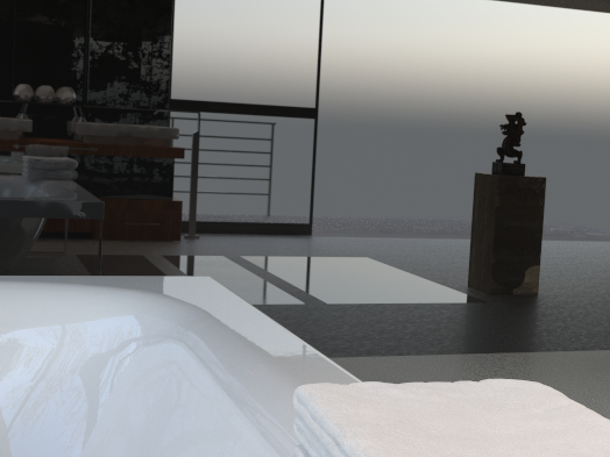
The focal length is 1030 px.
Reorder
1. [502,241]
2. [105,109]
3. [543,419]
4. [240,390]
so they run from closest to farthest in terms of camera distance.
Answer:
[543,419] < [240,390] < [105,109] < [502,241]

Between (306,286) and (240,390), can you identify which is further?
(306,286)

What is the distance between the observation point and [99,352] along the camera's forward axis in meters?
2.34

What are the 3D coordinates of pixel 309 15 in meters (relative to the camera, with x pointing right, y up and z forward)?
(0.02, 0.81, 3.94)

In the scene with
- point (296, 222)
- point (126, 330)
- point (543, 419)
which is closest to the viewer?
point (543, 419)

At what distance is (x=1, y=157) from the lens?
366cm

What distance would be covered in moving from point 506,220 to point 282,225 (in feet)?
3.21

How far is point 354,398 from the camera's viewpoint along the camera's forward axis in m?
1.04

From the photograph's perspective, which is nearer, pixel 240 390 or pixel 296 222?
pixel 240 390

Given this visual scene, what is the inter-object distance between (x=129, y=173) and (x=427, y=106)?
47.7 inches

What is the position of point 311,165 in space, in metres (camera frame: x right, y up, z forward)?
(0.03, 0.24, 4.00)

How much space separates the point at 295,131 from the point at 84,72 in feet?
2.65

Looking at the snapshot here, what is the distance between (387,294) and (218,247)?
0.72m

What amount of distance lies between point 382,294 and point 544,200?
2.70 feet

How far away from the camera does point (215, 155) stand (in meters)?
3.89

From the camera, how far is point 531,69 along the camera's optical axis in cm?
425

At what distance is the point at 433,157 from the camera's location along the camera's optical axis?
4157 millimetres

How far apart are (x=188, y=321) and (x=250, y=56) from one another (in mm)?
1907

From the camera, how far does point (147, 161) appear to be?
3814 mm

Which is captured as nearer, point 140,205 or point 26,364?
point 26,364

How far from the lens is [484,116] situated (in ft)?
13.8

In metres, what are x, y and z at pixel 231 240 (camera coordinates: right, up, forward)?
(-0.28, -0.04, 3.94)

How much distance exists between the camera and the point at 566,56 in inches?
169
